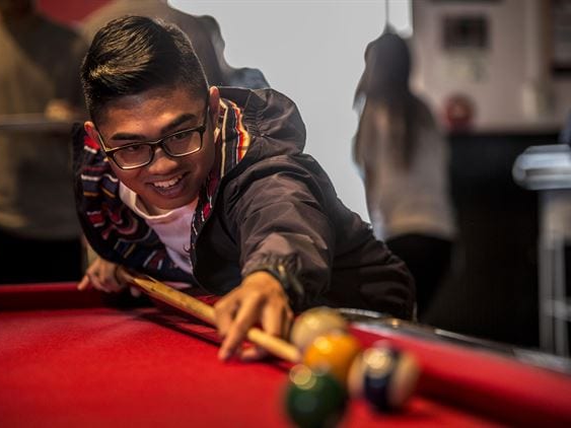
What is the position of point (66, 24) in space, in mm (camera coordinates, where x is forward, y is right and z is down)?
(4356, -1024, -884)

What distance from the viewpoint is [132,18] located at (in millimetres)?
1946

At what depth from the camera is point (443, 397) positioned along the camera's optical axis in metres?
1.05

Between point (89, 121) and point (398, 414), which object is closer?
point (398, 414)

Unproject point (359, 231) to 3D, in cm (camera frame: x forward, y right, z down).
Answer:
(221, 18, 4)

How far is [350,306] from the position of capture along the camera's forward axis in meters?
2.21

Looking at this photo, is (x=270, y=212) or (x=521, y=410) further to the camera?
(x=270, y=212)

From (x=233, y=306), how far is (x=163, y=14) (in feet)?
3.09

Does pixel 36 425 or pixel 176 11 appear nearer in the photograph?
pixel 36 425

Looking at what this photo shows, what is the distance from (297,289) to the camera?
1463 millimetres

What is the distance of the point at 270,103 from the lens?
6.71ft

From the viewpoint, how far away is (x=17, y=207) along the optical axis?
3906mm

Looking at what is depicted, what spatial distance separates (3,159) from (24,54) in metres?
0.45

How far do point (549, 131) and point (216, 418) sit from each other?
5659mm

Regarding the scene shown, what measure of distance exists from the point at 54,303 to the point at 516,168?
4.00 meters

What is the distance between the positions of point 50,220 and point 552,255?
3223 mm

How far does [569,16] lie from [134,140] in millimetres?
5410

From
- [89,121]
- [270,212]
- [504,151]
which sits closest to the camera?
[270,212]

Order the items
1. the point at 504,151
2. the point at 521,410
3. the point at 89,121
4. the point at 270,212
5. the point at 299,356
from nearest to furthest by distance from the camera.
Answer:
the point at 521,410 < the point at 299,356 < the point at 270,212 < the point at 89,121 < the point at 504,151

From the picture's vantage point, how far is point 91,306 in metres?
2.31

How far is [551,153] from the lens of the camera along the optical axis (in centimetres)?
506

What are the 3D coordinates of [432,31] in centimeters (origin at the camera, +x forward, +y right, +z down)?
(649, 102, -126)

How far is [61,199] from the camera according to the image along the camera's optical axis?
3949 millimetres
